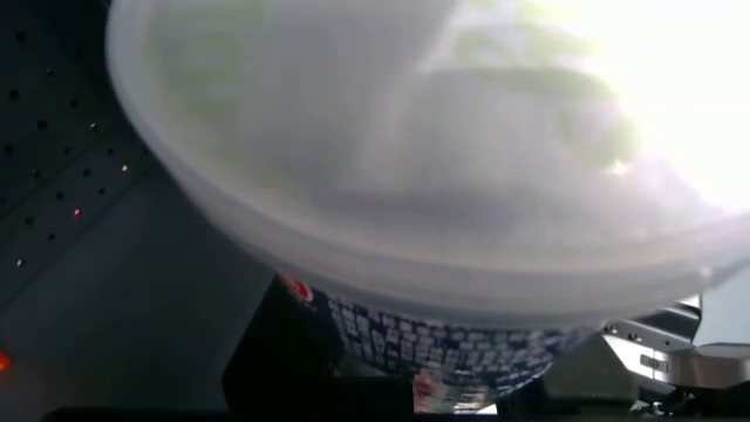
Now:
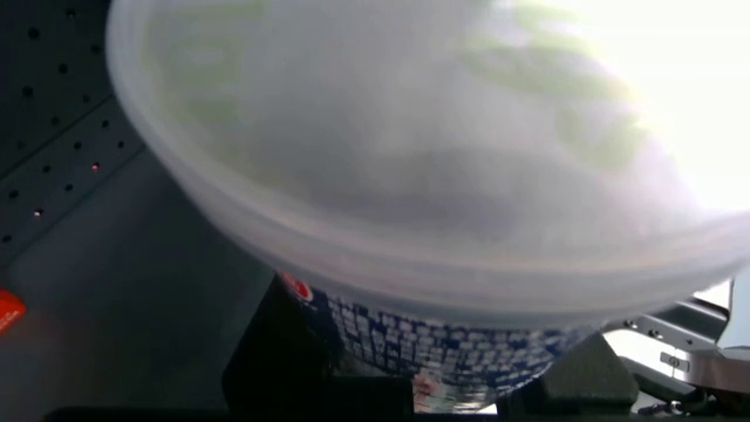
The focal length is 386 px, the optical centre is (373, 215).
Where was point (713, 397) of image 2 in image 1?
[692, 396]
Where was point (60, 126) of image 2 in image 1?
[41, 178]
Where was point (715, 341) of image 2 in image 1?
[690, 340]
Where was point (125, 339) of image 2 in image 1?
[113, 383]
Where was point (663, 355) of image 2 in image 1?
[643, 358]
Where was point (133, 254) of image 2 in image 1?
[118, 299]
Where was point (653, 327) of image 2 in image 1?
[632, 331]
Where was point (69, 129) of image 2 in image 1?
[51, 181]
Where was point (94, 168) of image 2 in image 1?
[76, 215]
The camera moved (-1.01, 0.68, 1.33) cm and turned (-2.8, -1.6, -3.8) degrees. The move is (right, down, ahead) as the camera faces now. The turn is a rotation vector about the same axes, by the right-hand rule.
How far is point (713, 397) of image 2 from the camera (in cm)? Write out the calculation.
In image 1: (692, 396)
Lens distortion: small
Without the rotation = (692, 396) rotated by (2.8, 1.6, 3.8) degrees = (691, 398)
Shift in x = 691 - 713 = -22 px
Pixels from centre = 691 - 373 = 318 px
Depth = (focal length * move right - pixels from centre * move ahead) / shift = (386 * (-1.01) - 318 * 1.33) / (-22) = (-389.86 - 422.94) / (-22) = -812.8 / (-22) = 36.9 cm
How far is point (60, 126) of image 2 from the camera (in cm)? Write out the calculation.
In image 1: (41, 178)
Lens distortion: small
Without the rotation = (41, 178) rotated by (2.8, 1.6, 3.8) degrees = (61, 139)
Shift in y = 139 - 126 = 13 px
Pixels from centre = 139 - 215 = -76 px
Depth = (focal length * move down - pixels from centre * move ahead) / shift = (386 * 0.68 - (-76) * 1.33) / 13 = (262.48 - (-101.08)) / 13 = 363.56 / 13 = 28.0 cm
